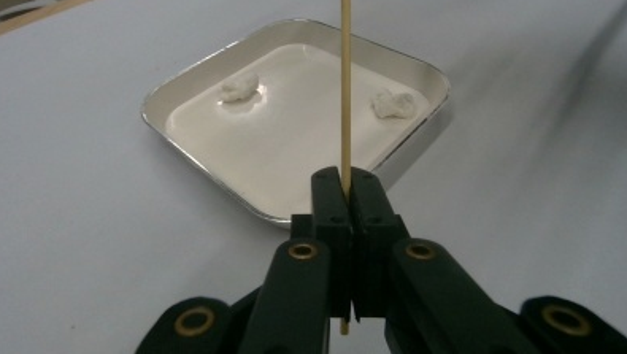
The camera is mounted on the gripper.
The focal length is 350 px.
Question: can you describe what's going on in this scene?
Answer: a dark gripper is holding a thin wooden stick upright in front of a shallow tray with a shiny rim. two small white lumps sit in the tray, which rests on a pale surface.

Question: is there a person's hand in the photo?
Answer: no, there's no hand in view.

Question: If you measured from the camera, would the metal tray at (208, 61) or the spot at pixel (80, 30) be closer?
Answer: The metal tray at (208, 61)

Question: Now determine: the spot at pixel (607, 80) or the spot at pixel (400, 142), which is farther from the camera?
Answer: The spot at pixel (607, 80)

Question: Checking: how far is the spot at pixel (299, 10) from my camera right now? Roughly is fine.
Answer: ~323 millimetres

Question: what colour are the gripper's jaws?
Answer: black

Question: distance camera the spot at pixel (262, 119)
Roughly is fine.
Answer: ~220 millimetres

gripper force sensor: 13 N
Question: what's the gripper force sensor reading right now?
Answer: the gripper force sensor reads 13 N.

